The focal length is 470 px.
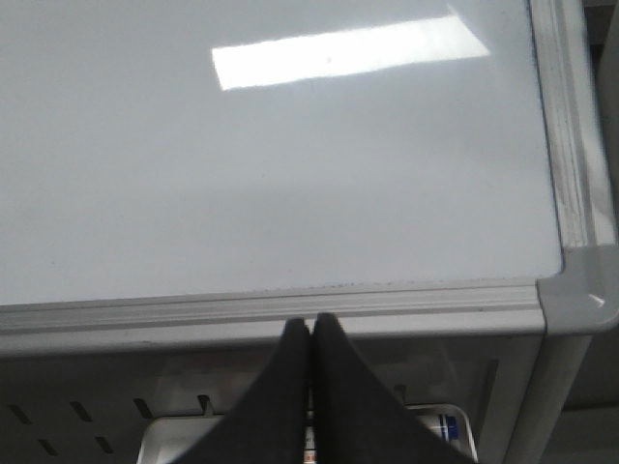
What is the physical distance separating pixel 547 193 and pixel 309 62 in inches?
4.26

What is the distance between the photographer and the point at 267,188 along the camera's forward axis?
0.19 meters

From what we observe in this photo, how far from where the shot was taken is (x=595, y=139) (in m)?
0.18

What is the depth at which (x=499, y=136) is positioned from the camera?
188mm

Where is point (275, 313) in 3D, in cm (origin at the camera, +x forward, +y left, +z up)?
(18.6, 1.5, -3.6)

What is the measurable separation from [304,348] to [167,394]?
24.6 centimetres

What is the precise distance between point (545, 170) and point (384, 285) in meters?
0.08

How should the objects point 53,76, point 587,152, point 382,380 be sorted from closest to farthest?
point 587,152 → point 53,76 → point 382,380

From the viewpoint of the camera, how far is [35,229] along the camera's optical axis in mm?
197

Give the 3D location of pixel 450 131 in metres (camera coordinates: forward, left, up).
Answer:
(0.189, -0.055, 0.036)

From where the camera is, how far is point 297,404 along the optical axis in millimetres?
76

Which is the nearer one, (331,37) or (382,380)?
(331,37)

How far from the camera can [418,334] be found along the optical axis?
177 mm

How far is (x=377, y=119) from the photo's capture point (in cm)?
19.2

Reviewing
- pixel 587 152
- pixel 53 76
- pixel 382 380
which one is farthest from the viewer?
pixel 382 380

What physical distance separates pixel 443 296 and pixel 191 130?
0.12m

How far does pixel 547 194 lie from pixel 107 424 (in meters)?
0.32

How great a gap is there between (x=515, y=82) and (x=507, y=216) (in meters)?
0.05

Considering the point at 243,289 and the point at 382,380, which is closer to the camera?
the point at 243,289

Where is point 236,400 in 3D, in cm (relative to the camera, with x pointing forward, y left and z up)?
(30.9, 5.0, -11.6)

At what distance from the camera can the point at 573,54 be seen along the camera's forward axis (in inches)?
7.32

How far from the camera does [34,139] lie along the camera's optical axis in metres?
0.20

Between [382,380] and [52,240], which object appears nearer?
[52,240]
